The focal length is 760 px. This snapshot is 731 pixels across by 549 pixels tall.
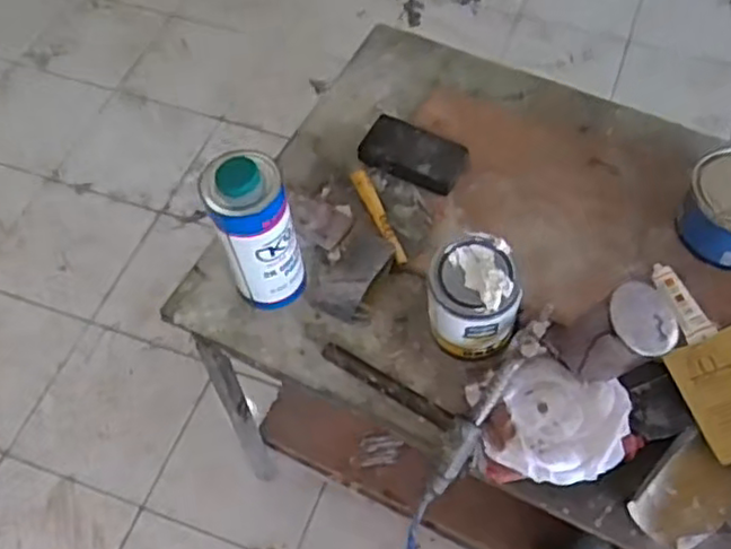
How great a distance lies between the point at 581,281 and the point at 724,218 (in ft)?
0.596

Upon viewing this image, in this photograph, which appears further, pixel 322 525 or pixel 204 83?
pixel 204 83

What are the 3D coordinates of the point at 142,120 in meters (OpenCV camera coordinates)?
(-0.634, -0.440, 2.195)

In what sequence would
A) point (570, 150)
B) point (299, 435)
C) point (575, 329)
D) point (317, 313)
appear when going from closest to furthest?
point (575, 329), point (317, 313), point (570, 150), point (299, 435)

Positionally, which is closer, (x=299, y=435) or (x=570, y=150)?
(x=570, y=150)

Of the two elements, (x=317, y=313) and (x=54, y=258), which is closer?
(x=317, y=313)

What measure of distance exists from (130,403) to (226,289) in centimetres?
76.1

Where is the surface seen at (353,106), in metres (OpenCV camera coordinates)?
(-0.017, -0.253, 1.145)

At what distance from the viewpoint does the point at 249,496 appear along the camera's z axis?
1.470m

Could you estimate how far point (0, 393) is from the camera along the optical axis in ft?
5.436

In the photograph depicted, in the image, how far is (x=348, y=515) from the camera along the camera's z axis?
1.405 metres

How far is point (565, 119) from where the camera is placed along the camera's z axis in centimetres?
114.8

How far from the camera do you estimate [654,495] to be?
31.14 inches

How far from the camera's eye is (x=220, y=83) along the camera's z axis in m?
2.250

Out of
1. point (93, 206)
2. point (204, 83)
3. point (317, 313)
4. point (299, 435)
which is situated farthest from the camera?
point (204, 83)

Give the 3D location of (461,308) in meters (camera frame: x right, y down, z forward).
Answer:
(0.099, 0.035, 0.770)

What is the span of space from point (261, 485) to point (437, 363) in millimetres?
713

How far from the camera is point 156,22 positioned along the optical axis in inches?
97.65

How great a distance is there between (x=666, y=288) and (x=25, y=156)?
1737 millimetres

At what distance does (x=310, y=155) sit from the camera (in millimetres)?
1101

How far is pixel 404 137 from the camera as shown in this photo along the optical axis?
1049mm

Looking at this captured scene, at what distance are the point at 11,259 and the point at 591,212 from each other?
1.470 metres

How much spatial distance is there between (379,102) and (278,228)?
0.398m
